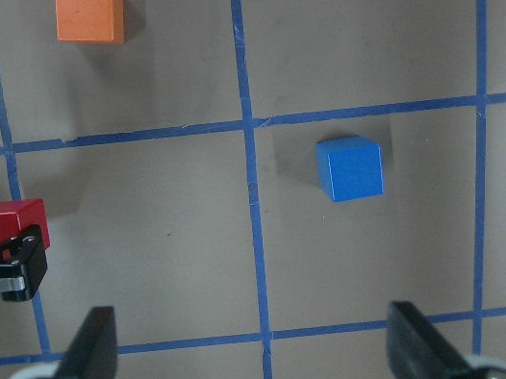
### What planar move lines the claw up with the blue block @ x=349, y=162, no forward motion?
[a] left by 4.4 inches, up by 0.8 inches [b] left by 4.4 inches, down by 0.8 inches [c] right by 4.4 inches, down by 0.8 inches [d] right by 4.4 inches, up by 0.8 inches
[d]

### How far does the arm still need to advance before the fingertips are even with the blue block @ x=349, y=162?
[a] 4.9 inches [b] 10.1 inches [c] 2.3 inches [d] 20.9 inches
[b]

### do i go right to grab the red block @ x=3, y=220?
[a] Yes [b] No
[b]

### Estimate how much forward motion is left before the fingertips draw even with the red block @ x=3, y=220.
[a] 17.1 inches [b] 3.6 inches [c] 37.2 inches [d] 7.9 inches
[d]

